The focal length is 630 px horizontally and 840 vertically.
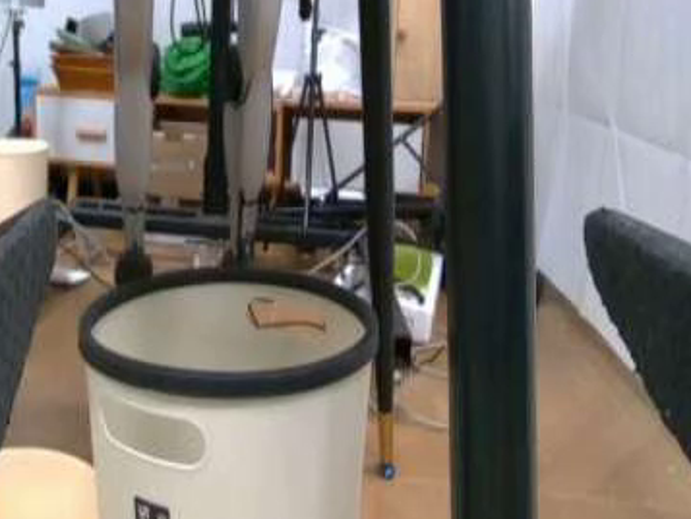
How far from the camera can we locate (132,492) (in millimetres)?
407

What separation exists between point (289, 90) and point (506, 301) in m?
2.051

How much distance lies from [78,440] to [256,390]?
925 mm

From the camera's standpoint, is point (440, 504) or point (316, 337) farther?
point (440, 504)

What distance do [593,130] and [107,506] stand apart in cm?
153.1

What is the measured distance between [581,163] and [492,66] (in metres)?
1.510

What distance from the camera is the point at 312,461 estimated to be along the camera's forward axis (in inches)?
16.37

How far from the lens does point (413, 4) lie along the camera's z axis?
86.52 inches

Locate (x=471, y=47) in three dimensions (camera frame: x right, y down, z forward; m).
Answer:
(0.066, -0.086, 0.343)

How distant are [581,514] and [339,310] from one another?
75.6 centimetres

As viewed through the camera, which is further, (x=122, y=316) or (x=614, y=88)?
(x=614, y=88)

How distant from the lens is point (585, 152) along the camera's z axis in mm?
1738

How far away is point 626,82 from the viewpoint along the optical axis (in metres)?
1.509

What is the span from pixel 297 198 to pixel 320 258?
403 millimetres

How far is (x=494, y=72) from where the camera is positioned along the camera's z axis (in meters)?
0.345

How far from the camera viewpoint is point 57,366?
1.388 meters

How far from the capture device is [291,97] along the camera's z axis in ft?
7.532

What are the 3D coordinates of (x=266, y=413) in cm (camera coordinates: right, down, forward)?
(-4.9, 7.0, 38.8)

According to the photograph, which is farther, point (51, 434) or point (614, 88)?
point (614, 88)

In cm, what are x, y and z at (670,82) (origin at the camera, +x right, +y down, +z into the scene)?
(63.9, -26.7, 132.8)

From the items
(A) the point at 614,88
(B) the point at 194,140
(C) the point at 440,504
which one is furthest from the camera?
(B) the point at 194,140

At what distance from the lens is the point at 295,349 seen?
0.557 meters

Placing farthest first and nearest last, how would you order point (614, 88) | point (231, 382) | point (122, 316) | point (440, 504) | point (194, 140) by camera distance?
point (194, 140), point (614, 88), point (440, 504), point (122, 316), point (231, 382)
